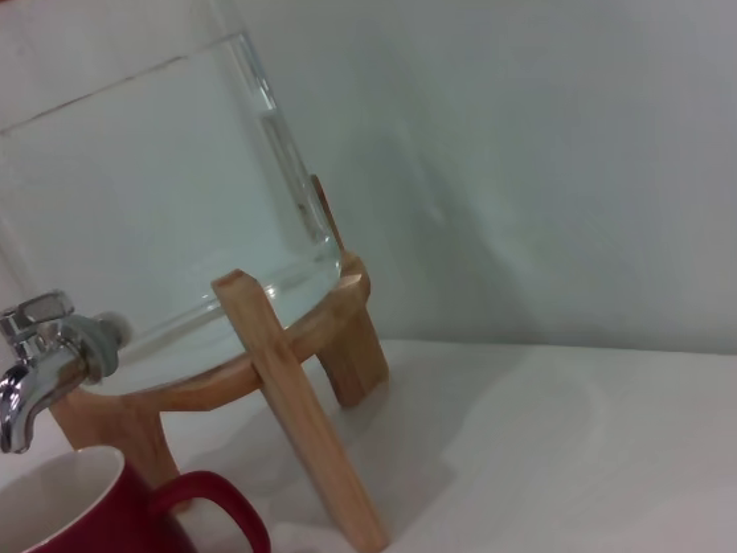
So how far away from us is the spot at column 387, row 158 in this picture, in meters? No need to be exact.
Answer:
Looks like 0.50 meters.
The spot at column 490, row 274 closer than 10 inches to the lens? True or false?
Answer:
false
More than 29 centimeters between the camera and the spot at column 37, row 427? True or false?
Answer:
true
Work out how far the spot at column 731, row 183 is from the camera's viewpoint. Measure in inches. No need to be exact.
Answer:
Its depth is about 15 inches.
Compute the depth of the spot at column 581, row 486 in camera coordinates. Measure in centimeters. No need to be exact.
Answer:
Close to 36 centimeters.
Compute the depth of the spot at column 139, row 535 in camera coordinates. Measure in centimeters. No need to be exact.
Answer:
Roughly 34 centimeters from the viewpoint.
